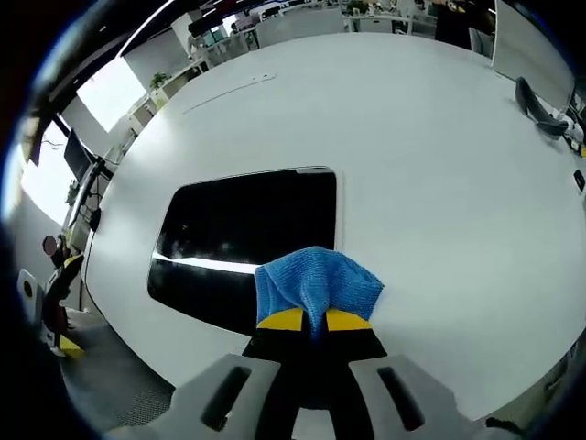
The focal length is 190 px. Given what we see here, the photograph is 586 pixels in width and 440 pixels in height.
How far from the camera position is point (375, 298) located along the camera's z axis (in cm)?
11.4

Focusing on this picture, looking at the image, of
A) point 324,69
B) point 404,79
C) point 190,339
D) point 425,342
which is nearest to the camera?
point 425,342

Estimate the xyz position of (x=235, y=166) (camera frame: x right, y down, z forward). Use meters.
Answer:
(-0.083, -0.070, 0.221)

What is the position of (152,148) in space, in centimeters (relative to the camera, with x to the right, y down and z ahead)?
(-41.5, -20.5, 38.2)

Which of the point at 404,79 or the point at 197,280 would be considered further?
the point at 404,79

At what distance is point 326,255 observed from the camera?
11.0 centimetres

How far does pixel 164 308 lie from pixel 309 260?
18.7 centimetres

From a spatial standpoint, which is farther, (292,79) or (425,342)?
(292,79)

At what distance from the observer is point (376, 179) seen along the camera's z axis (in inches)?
6.50

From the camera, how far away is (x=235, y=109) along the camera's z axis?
30.9 cm

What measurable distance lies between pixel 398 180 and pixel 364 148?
52 millimetres

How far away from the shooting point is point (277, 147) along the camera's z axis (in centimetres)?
21.7

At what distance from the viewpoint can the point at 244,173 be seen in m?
0.21

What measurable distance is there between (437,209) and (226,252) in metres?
0.19

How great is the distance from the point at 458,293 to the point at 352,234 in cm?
10.4

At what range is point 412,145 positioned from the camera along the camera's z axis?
174 millimetres

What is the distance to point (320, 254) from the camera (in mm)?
109

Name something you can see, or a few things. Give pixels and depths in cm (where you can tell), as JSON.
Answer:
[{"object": "blue cleaning cloth", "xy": [318, 280], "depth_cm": 10.1}, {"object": "round white table", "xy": [439, 165], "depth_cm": 15.5}, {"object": "dark rectangular mirror", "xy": [247, 229]}]
